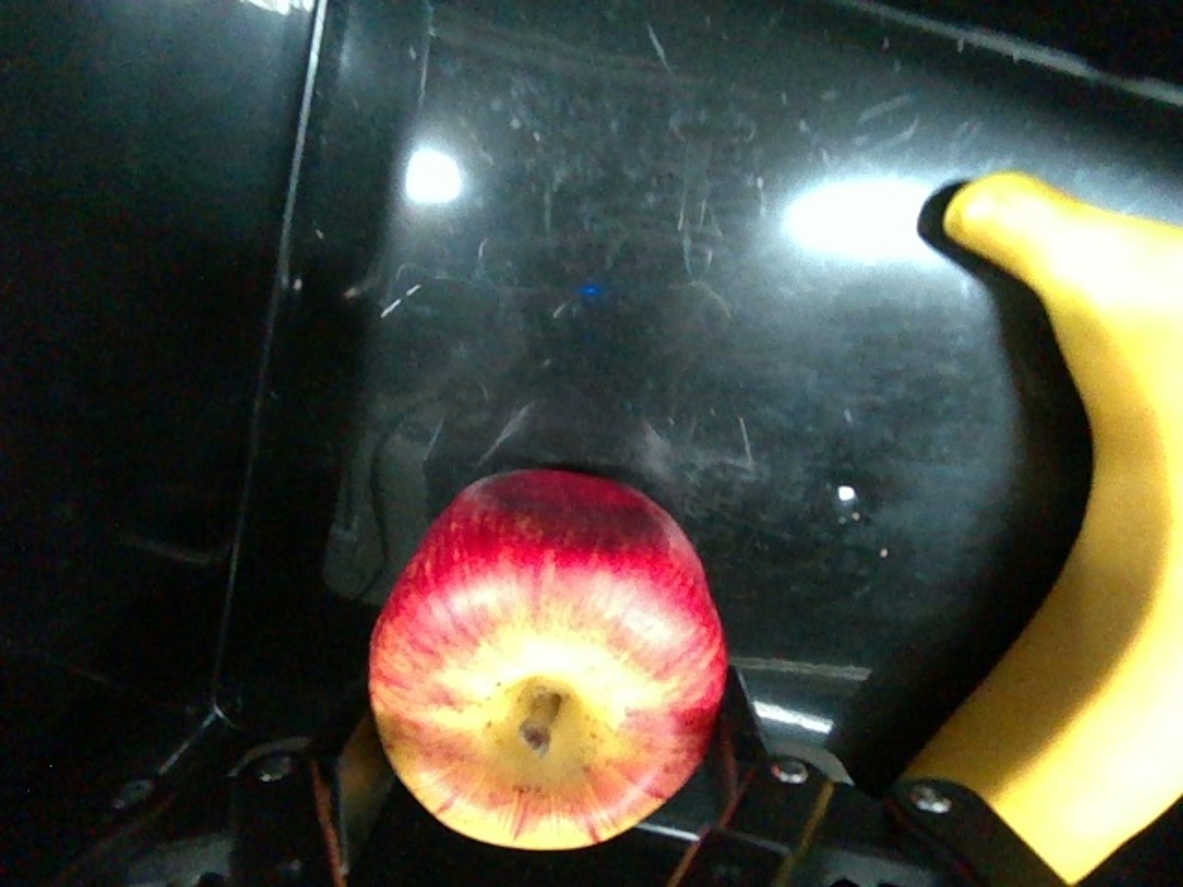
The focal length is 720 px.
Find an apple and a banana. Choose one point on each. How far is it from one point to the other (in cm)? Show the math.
Apple: pixel (548, 655), depth ≈ 12.7 cm
Banana: pixel (1065, 738), depth ≈ 16.0 cm
Difference in the image plane ≈ 11.8 cm
Depth difference = 16.0 − 12.7 = 3.3 cm
Straight-line distance = √(difference in the image plane² + depth difference²) = √(11.8² + 3.3²) = 12.3 cm
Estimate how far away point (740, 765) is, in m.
0.120
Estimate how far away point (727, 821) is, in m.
0.098
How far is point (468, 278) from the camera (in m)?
0.171
